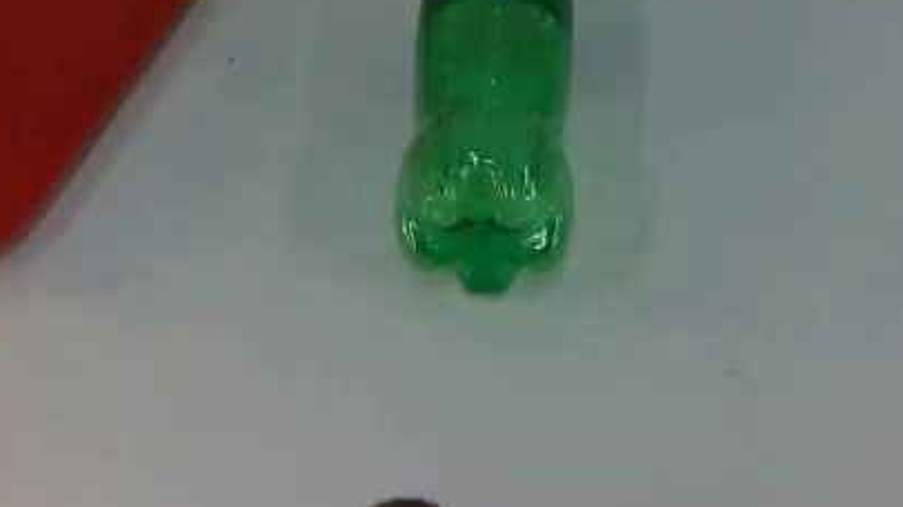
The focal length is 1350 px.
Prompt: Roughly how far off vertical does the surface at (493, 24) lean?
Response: Approximately 81°

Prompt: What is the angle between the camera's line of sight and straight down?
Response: Approximately 39°

